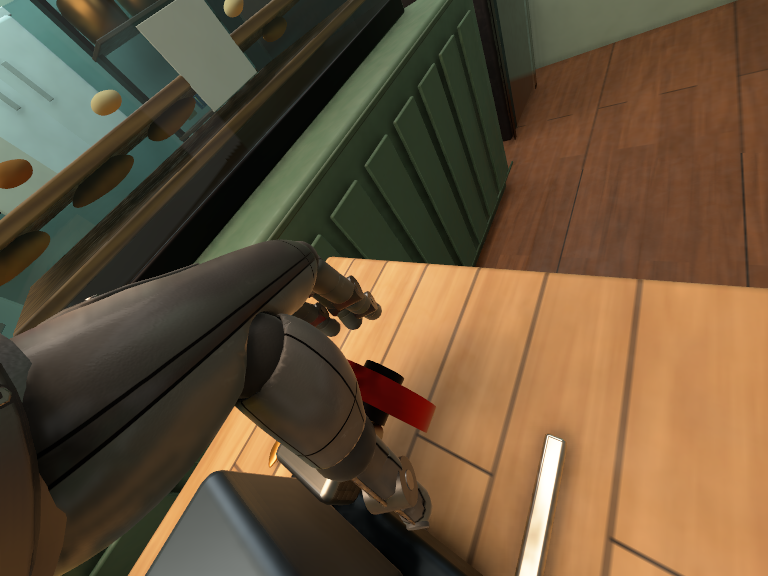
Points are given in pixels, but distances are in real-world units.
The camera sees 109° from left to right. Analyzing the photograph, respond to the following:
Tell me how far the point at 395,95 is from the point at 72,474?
3.111 feet

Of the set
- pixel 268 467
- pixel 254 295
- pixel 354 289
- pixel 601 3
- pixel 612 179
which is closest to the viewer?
pixel 254 295

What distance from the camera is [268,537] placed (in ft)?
0.542

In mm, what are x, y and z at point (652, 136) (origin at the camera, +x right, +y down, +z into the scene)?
(1297, -732, 1345)

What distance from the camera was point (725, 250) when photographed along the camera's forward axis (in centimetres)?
95.5

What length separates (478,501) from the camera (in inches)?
9.40

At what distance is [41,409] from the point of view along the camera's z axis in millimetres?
43

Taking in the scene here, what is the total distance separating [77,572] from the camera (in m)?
0.401

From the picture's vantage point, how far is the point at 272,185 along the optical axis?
0.697 m

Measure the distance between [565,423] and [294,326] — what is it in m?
0.259

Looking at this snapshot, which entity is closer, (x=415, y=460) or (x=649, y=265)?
(x=415, y=460)

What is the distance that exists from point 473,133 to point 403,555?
1296 mm

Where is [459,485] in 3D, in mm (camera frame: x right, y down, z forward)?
(68, 178, 252)

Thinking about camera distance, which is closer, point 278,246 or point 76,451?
point 76,451

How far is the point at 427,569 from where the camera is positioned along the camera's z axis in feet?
0.657

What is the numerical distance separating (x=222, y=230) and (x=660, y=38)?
2694 mm

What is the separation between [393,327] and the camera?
0.388 meters

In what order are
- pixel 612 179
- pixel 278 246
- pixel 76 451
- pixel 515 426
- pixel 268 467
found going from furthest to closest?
pixel 612 179 → pixel 268 467 → pixel 515 426 → pixel 278 246 → pixel 76 451

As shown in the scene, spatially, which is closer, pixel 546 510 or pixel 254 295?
pixel 254 295

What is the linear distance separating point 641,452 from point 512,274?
19.7 centimetres

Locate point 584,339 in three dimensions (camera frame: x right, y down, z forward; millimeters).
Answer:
(192, 49, 266)

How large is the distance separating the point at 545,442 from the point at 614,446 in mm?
49

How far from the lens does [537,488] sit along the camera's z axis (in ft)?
0.702
